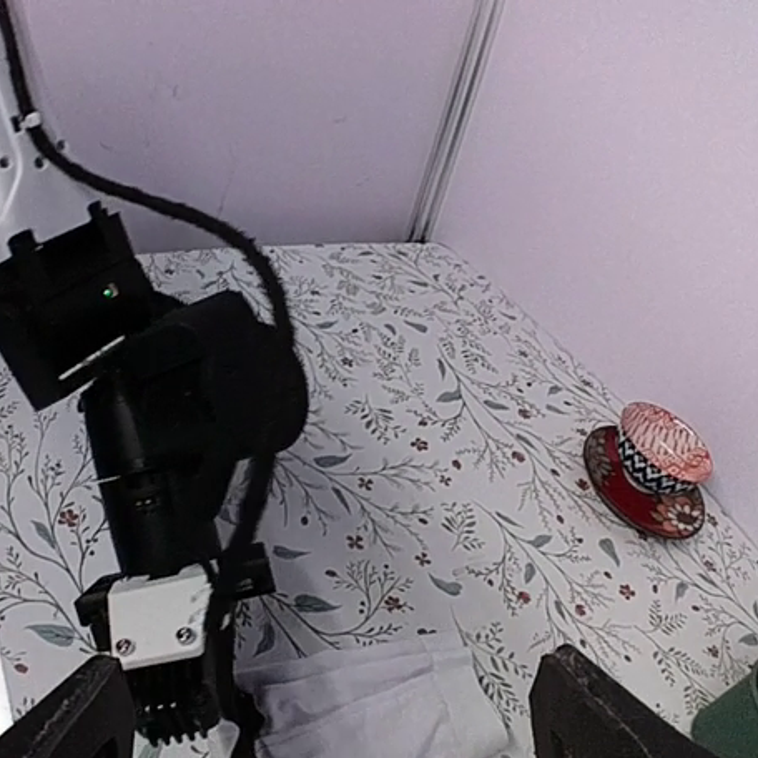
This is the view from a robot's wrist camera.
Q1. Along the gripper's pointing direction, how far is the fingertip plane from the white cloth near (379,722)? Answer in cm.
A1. 12.6

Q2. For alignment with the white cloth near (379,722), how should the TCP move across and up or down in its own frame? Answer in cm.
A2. 3.2 to the right, 21.8 down

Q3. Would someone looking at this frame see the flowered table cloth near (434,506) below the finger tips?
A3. no

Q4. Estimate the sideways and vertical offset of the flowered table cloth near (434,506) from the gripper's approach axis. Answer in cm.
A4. 9.2 to the right, 19.5 down

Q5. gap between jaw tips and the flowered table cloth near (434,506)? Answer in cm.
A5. 38.4

